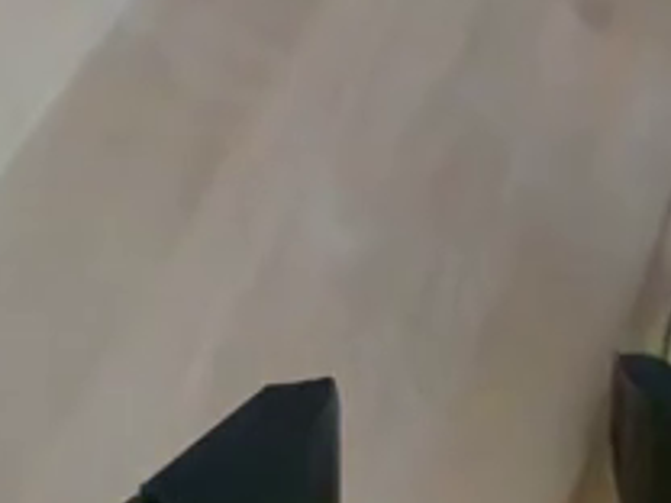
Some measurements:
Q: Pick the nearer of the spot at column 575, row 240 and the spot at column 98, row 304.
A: the spot at column 98, row 304
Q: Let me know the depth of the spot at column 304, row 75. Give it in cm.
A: around 31.1 cm
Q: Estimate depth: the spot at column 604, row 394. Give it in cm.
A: around 32.4 cm
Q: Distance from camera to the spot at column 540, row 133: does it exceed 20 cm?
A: yep
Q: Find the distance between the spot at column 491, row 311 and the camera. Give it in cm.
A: around 31.6 cm
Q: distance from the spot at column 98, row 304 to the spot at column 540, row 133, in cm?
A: around 15.8 cm
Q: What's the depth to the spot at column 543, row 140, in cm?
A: around 34.3 cm
